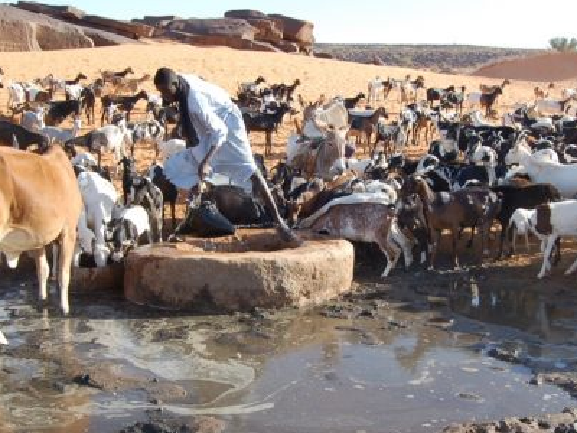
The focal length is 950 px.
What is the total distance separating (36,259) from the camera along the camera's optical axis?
29.1 ft

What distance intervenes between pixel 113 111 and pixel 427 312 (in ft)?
50.5

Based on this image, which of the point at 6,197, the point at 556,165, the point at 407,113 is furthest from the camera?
the point at 407,113

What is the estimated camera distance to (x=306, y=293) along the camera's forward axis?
932cm

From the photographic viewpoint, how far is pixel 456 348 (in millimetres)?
8208

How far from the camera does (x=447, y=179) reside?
13091 millimetres

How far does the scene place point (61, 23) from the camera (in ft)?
142

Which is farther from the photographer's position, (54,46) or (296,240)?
(54,46)

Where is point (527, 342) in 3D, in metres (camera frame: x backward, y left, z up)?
(-8.39, -2.13, -1.13)

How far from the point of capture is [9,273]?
1049cm

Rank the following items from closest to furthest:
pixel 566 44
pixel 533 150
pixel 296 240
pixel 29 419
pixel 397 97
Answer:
pixel 29 419
pixel 296 240
pixel 533 150
pixel 397 97
pixel 566 44

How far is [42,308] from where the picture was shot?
9.10 meters

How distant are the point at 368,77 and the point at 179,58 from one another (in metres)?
7.90

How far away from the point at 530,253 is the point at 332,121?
8.63 m

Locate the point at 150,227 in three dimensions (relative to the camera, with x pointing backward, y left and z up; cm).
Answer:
(-1072, 153, -12)

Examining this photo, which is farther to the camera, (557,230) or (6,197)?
(557,230)

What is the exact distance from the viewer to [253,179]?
10.4 metres

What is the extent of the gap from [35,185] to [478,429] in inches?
161

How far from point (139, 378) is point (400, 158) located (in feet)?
29.0

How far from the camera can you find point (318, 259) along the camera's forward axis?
940cm

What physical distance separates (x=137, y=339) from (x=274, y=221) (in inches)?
130

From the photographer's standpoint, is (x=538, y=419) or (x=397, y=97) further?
(x=397, y=97)

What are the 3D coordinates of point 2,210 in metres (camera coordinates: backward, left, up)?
(-7.67, 2.26, 0.05)
